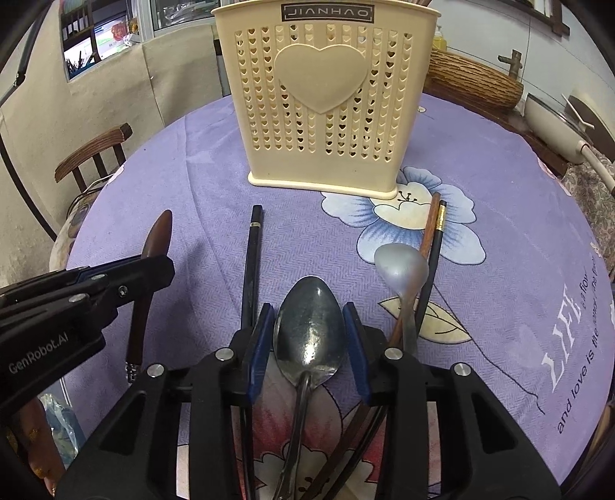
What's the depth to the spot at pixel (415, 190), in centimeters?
Looks like 19.6 centimeters.
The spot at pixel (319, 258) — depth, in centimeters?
15.4 centimeters from the camera.
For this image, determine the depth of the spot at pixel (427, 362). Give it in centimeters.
The depth is 10.8 centimeters.
